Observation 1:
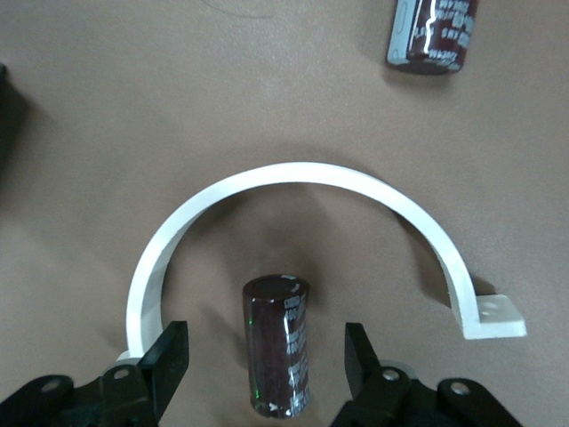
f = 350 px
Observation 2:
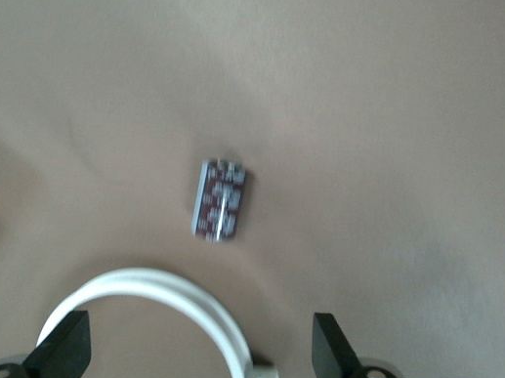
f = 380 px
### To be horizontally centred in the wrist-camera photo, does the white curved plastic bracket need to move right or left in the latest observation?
right

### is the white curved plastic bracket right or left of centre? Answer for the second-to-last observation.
right

